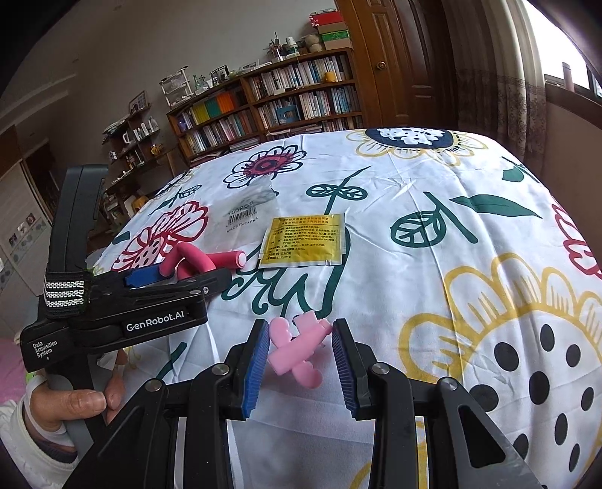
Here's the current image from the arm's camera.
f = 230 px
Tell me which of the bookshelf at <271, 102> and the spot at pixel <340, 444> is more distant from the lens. the bookshelf at <271, 102>
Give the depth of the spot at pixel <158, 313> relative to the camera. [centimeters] approximately 10.2 cm
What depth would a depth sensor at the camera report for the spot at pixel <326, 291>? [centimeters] approximately 15.8 cm
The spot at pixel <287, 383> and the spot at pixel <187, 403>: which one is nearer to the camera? the spot at pixel <187, 403>
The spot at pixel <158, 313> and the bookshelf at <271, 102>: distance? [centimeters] approximately 184.0 cm
